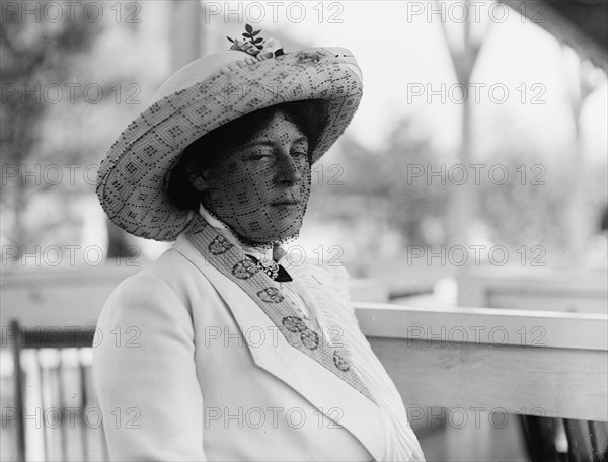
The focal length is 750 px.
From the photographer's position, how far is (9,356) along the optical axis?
2391 mm

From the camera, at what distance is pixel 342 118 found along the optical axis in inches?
51.8

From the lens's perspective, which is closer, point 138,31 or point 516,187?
point 138,31

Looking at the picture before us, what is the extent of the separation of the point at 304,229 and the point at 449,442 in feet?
3.78

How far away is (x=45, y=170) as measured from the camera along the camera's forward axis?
3549 mm

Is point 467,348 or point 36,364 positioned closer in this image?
point 467,348

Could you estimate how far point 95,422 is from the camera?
95.3 inches

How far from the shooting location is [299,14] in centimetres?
223

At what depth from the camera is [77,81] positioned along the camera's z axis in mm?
3328

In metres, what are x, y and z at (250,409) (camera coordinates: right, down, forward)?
(-0.08, 0.26, 1.07)

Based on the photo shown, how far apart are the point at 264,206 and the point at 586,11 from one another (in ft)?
4.36

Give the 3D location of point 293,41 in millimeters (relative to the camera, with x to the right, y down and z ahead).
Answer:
(-39, -691, 2734)

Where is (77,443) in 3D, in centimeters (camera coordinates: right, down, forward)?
(-76, 71, 252)

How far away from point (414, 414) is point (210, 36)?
1384 millimetres

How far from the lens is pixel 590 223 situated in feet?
13.6

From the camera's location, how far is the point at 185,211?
4.11 feet

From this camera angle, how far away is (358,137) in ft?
26.4

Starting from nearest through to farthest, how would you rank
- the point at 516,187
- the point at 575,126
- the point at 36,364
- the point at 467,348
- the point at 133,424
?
the point at 133,424, the point at 467,348, the point at 36,364, the point at 575,126, the point at 516,187

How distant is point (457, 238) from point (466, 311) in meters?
2.73

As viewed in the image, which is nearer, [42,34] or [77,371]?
[77,371]

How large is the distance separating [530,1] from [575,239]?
2241mm

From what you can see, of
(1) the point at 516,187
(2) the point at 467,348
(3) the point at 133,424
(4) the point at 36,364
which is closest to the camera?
(3) the point at 133,424

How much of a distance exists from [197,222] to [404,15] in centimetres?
200
